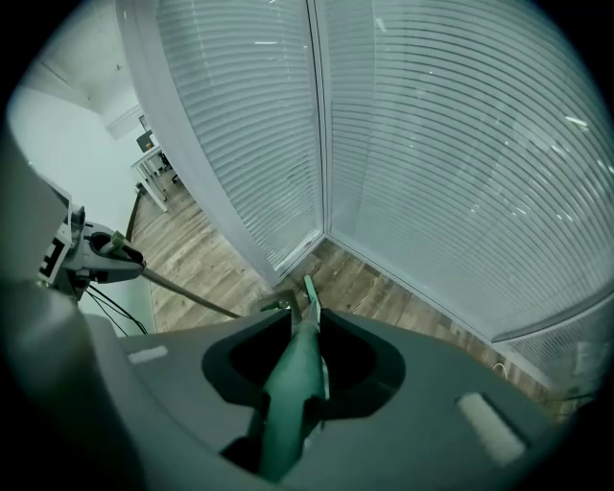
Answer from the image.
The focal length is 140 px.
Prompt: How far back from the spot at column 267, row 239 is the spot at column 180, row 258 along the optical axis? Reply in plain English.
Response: By about 36.9 cm.

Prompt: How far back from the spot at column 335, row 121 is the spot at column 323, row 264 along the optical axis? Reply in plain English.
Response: By about 41.0 cm.

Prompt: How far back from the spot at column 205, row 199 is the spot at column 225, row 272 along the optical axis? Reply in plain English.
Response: By about 54.8 cm.

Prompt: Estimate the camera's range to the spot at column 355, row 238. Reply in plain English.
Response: 77.7 cm or so.

